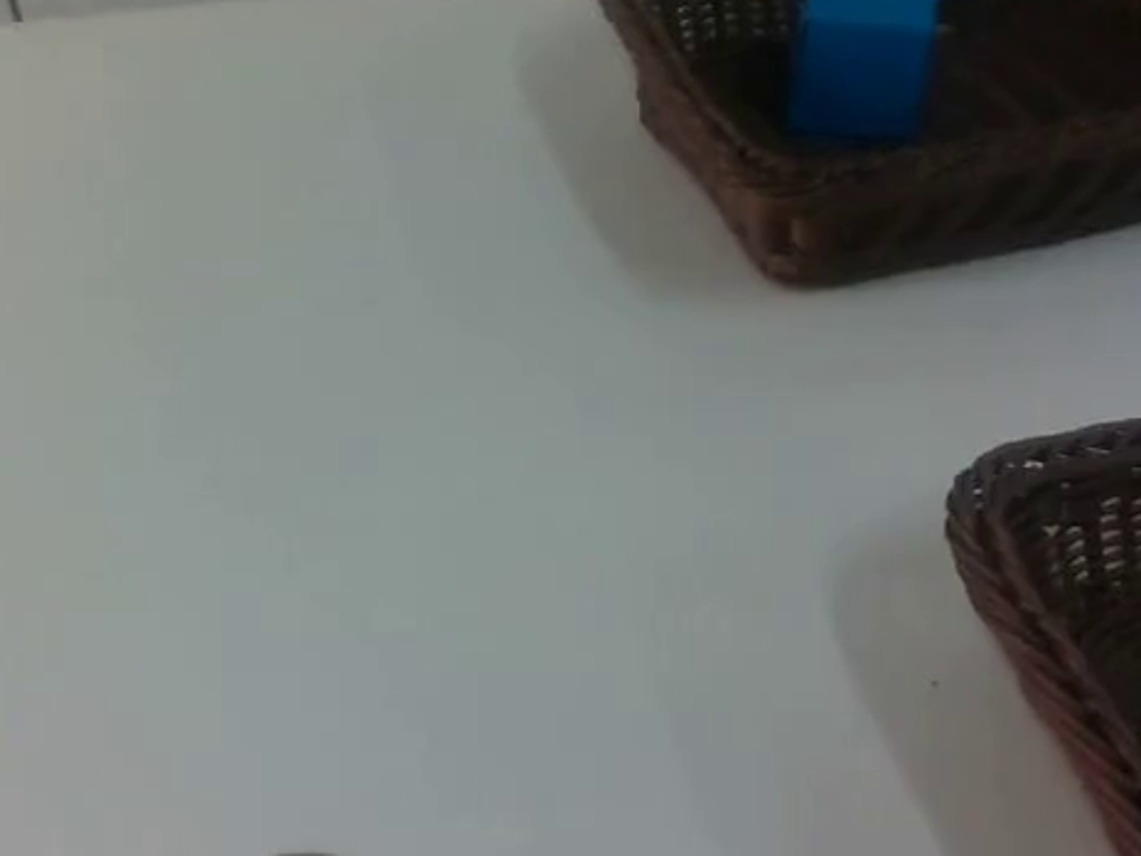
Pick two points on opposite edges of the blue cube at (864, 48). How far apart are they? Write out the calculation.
True span ≈ 5.1 cm
Edge pixels: (796, 41), (931, 56)
Apparent span = √((931 − 796)² + (56 − 41)²) = 136 px
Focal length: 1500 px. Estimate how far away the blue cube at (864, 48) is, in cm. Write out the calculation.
Depth = focal length × true span ÷ apparent span = 1500 × 5.1 ÷ 136 = 56.2 cm
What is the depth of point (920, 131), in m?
0.625
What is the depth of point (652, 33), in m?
0.582
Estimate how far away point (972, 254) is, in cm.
59.2
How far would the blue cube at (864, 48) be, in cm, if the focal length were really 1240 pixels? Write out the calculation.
Depth = focal length × true span ÷ apparent span = 1240 × 5.1 ÷ 136 = 46.5 cm
